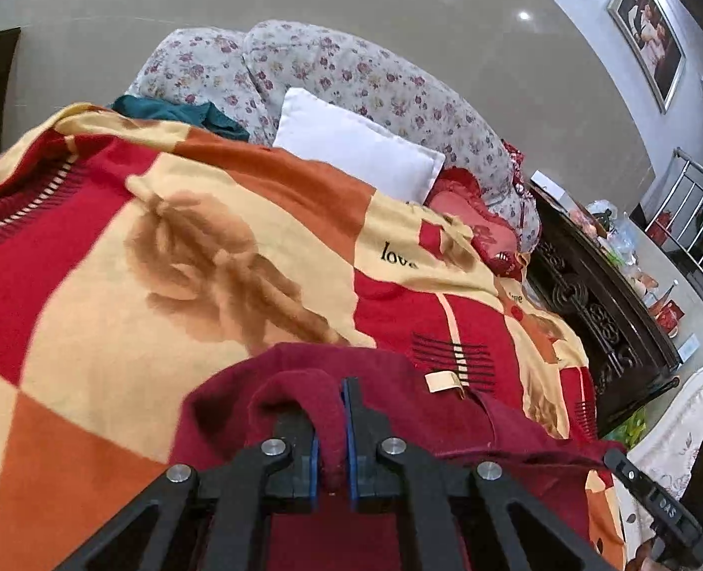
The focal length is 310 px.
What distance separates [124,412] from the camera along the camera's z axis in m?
0.12

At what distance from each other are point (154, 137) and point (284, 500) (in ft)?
1.19

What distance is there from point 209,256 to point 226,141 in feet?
0.63

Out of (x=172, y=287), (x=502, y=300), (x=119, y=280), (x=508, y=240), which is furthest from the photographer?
(x=508, y=240)

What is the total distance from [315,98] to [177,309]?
24.46 inches

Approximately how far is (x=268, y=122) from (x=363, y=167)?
0.773 feet

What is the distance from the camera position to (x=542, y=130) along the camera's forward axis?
1.05 m

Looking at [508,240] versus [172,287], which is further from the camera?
[508,240]

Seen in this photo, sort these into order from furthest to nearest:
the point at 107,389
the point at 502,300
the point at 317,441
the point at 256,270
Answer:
the point at 502,300
the point at 256,270
the point at 107,389
the point at 317,441

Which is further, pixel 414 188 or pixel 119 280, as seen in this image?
pixel 414 188

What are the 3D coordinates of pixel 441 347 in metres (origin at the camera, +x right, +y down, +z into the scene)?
(0.101, 0.069, 0.331)

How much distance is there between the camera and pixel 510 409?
25.6cm

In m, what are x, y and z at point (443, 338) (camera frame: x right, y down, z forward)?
(0.107, 0.060, 0.341)

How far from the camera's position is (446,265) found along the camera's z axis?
424 millimetres

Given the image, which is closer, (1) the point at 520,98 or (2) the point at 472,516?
(2) the point at 472,516

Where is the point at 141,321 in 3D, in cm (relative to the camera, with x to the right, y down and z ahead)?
(-12.0, 1.9, 14.6)

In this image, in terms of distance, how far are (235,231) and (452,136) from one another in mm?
726

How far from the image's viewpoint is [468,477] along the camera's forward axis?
6.5cm

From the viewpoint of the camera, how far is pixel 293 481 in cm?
6.4

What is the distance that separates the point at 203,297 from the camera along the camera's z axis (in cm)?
19.1

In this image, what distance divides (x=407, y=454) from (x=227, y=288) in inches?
6.93

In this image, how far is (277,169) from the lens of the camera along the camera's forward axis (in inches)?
13.25

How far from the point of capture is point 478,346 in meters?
0.35
